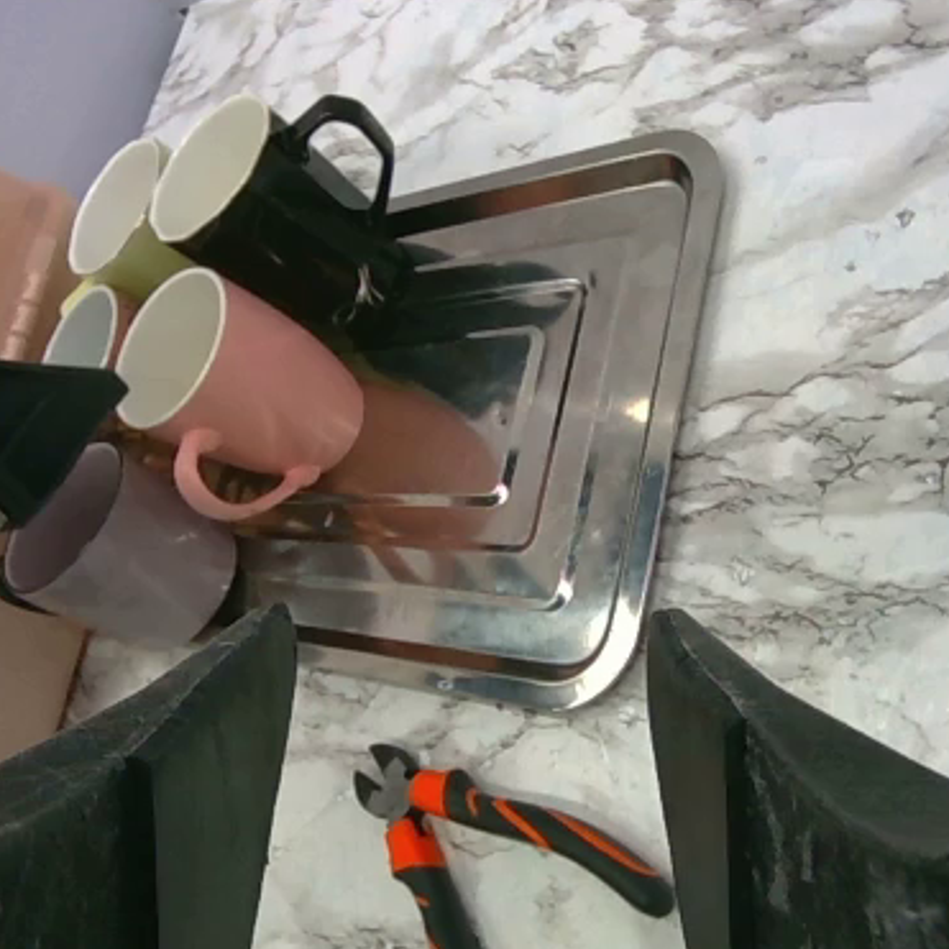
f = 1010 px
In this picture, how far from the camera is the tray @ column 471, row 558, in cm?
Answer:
44.9 cm
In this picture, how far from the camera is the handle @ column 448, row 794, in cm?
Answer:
39.4 cm
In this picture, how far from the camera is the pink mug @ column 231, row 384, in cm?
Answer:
46.4 cm
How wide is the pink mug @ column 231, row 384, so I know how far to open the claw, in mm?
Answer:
81 mm
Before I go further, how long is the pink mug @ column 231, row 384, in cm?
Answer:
12.1 cm
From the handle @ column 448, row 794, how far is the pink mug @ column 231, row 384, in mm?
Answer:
211 mm
